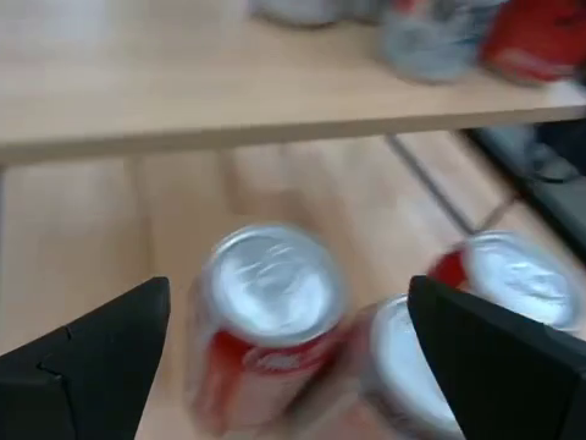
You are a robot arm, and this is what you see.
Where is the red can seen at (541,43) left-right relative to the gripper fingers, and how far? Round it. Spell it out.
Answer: Right by sixteen centimetres
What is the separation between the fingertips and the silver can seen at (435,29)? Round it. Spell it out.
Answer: Eighteen centimetres
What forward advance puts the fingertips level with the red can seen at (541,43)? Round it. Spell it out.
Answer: Sixteen centimetres
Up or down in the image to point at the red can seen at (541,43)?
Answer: Up
